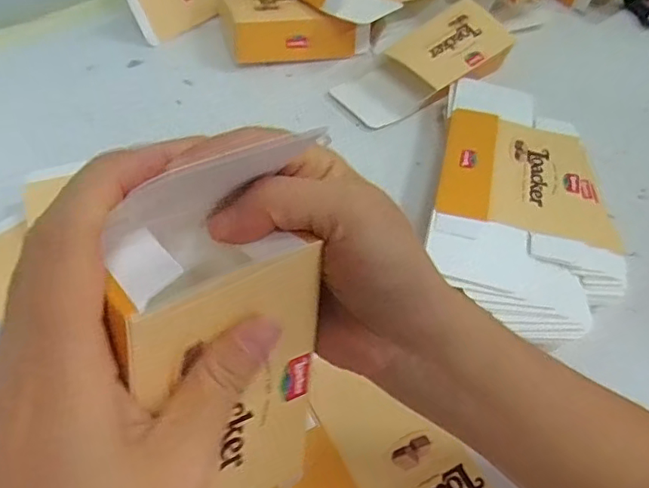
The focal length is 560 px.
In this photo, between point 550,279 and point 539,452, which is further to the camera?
point 550,279

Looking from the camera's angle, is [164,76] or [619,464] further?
[164,76]

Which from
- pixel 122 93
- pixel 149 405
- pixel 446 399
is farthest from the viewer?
pixel 122 93

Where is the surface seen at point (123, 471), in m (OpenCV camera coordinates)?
(-0.051, 0.058, 0.143)

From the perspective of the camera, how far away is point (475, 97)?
49.9cm

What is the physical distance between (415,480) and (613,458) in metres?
0.114

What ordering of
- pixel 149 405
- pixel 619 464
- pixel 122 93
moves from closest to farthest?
pixel 149 405
pixel 619 464
pixel 122 93

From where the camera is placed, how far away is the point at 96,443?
141mm

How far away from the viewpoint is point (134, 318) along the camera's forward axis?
0.476 feet

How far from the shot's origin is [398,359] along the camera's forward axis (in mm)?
209

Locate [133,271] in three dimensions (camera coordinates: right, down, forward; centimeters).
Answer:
(-5.3, 0.8, 15.5)

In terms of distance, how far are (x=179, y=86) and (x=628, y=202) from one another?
425mm

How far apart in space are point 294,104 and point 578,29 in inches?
13.88

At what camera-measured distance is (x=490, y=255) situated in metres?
0.391

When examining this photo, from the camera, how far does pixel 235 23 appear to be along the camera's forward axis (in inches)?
20.56

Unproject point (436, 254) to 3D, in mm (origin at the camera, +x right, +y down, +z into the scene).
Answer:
(79, 7, 391)

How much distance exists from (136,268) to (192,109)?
0.391m

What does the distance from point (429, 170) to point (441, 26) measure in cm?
15.3

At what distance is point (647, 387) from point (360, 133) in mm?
310

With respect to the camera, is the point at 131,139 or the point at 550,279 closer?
the point at 550,279

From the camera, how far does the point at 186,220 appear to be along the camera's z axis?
0.197 metres

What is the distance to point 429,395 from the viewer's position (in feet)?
0.724

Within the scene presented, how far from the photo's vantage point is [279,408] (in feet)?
0.706
